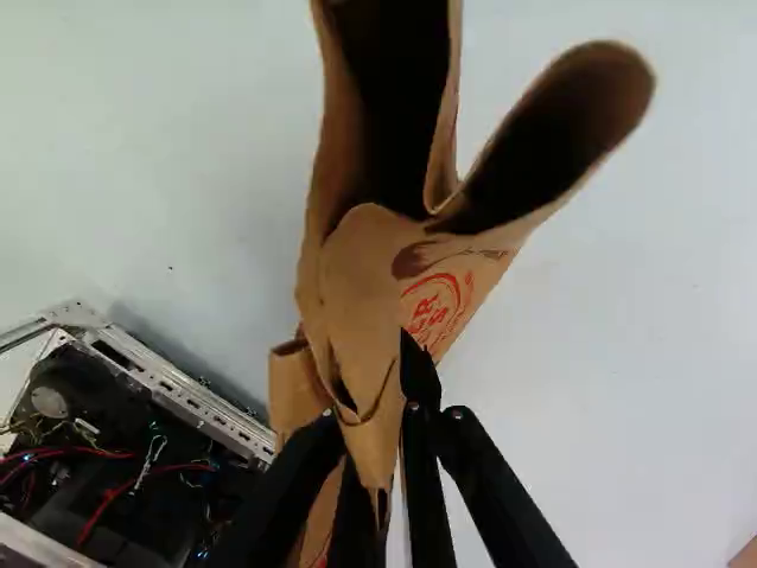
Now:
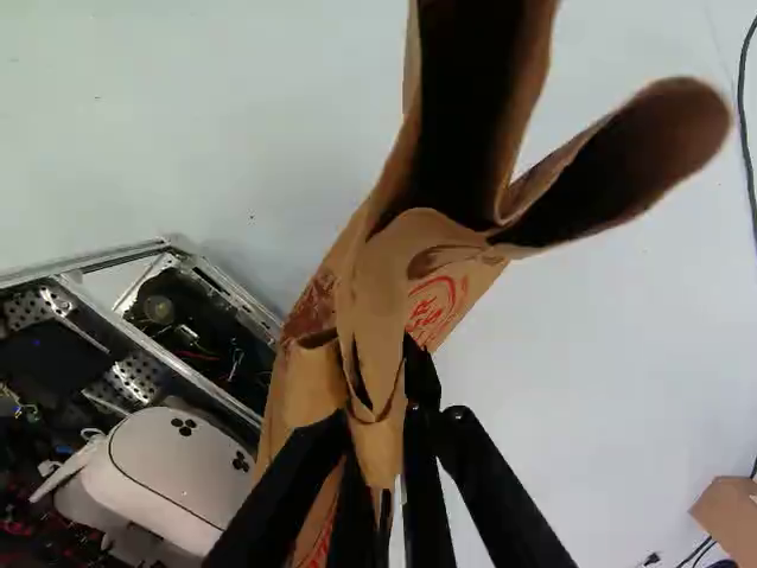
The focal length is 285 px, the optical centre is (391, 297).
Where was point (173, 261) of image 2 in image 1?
[67, 337]
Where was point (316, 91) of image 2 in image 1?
[236, 102]
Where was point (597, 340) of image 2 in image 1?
[625, 394]
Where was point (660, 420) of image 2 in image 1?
[699, 477]
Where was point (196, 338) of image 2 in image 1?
[96, 434]
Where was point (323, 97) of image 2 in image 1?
[246, 109]
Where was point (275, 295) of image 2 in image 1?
[213, 358]
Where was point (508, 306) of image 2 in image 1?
[509, 358]
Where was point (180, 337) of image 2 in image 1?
[76, 434]
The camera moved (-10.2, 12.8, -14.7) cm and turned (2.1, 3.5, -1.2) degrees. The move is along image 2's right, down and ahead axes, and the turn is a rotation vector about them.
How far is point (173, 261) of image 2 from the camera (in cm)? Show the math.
Same point in image 1: (67, 337)
Lens distortion: too large to triangulate
Estimated depth: about 52.0 cm
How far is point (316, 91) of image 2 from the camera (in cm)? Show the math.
Same point in image 1: (236, 102)
Lens distortion: small
Corrected for the turn = (236, 102) rotated by (-2.1, -3.5, 1.2) degrees = (221, 107)
Parallax in x = 221 - 316 = -95 px
Pixels from centre = 221 - 391 = -170 px
Depth = (focal length * move right - pixels from centre * move ahead) / parallax = (285 * (-10.2) - (-170) * (-14.7)) / (-95) = (-2907 - 2499) / (-95) = -5406 / (-95) = 56.9 cm
